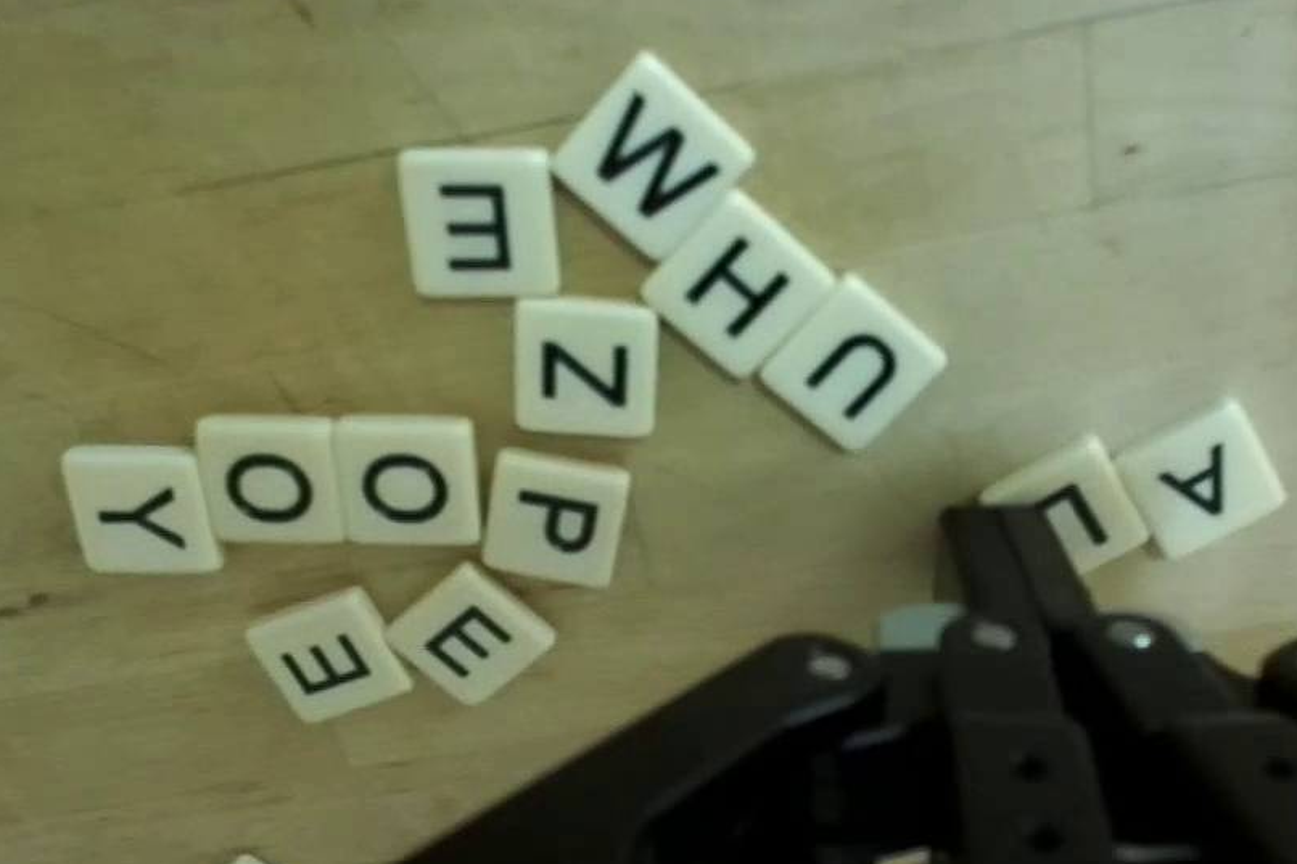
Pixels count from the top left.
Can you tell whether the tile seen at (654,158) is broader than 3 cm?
no
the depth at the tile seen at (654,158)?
That's 5.7 in.
